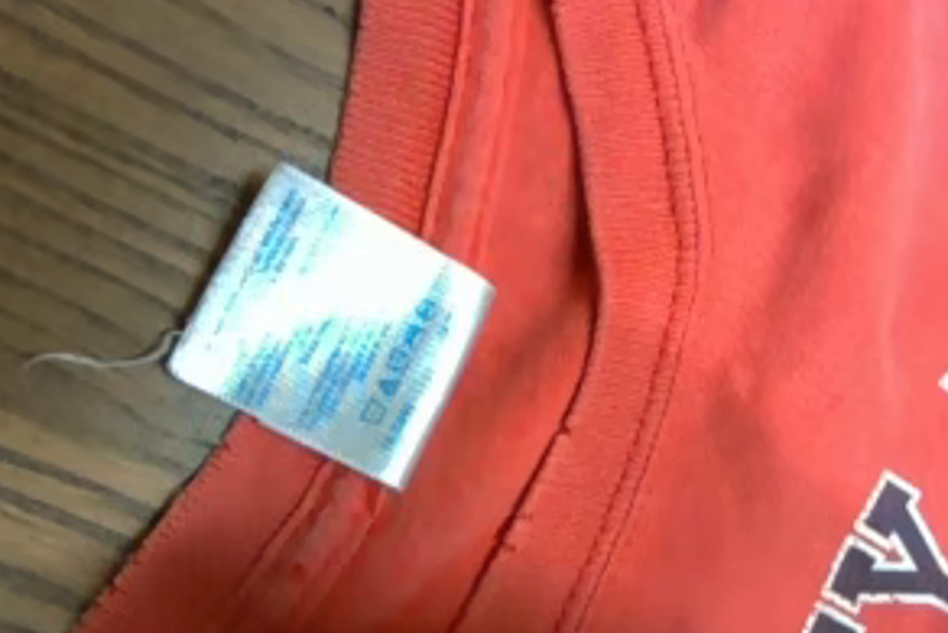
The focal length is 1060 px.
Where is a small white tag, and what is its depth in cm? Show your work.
Pixel: (336, 322)
Endpoints: (221, 266), (449, 385)
Size in the image = √((449 − 221)² + (385 − 266)²) = 257 px
True size ≈ 3.5 cm
Depth = focal length × true size / size in the image = 1060 × 3.5 / 257 = 14.4 cm
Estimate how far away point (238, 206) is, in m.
0.145
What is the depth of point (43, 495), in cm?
14.1
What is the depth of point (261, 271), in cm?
14.3
